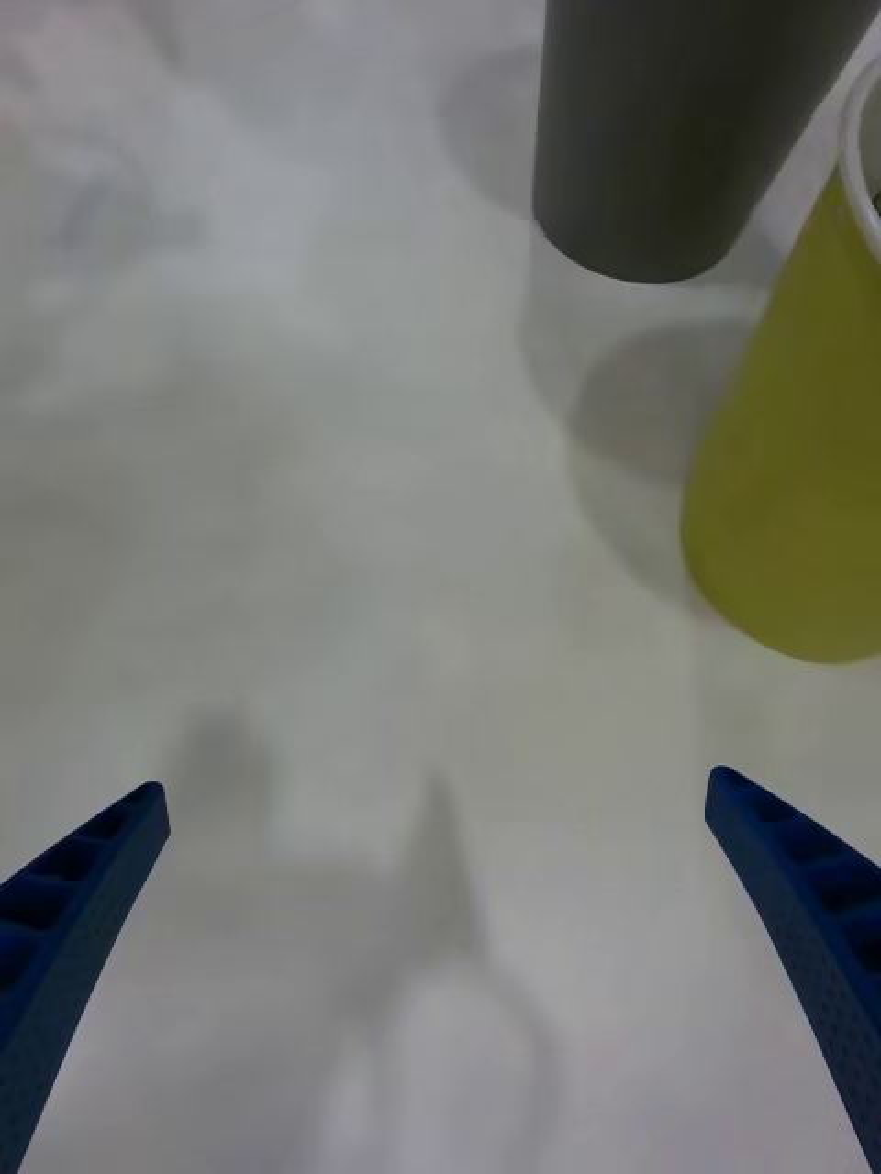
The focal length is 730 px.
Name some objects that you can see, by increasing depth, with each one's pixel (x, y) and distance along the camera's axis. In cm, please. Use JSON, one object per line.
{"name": "yellow cup", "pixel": [780, 523], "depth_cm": 31.7}
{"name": "dark gray cup", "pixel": [663, 125], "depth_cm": 39.6}

